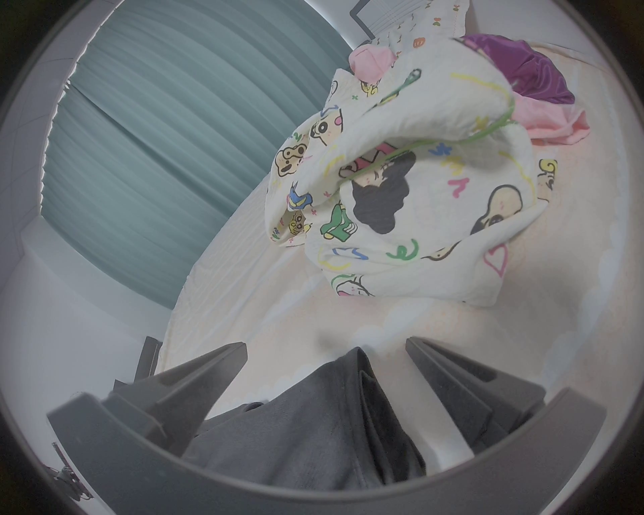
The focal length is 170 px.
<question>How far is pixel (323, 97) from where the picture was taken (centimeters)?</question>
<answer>99.7 centimeters.</answer>
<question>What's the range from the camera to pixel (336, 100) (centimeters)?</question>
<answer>14.3 centimeters.</answer>
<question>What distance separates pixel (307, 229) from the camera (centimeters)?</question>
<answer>19.4 centimeters.</answer>
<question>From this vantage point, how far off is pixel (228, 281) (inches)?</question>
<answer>14.1 inches.</answer>
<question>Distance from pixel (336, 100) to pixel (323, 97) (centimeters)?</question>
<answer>132.7 centimeters.</answer>
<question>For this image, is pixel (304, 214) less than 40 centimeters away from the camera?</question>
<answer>Yes.</answer>
